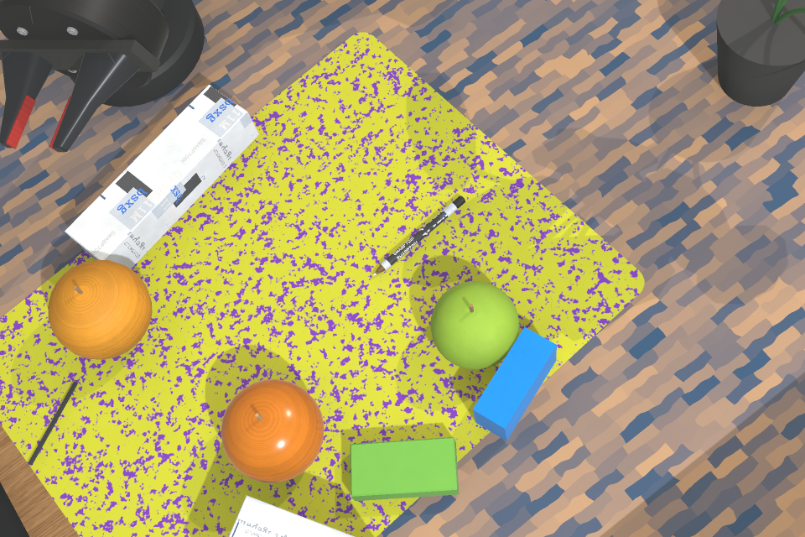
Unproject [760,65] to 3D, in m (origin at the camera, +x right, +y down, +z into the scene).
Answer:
(0.271, -0.153, 0.754)

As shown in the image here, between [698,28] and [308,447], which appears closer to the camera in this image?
[308,447]

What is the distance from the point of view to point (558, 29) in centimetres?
87.9

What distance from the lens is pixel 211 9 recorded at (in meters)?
0.94

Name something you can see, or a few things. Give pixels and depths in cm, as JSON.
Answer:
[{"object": "pen", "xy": [420, 235], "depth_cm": 80.8}]

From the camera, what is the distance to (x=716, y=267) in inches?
30.45

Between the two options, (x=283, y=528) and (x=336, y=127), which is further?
(x=336, y=127)

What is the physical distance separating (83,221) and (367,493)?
1.068 feet

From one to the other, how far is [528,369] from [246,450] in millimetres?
209

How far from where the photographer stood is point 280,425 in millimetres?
698

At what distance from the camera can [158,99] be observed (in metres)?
0.91

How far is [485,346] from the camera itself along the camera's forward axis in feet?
2.35

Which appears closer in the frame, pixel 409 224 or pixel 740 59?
pixel 740 59

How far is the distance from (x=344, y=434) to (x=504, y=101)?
12.45 inches

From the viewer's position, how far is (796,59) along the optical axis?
74.8cm

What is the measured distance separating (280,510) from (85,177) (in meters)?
0.38

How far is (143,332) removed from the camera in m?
0.78

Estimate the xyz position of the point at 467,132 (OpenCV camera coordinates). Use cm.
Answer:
(5.5, -11.5, 84.8)
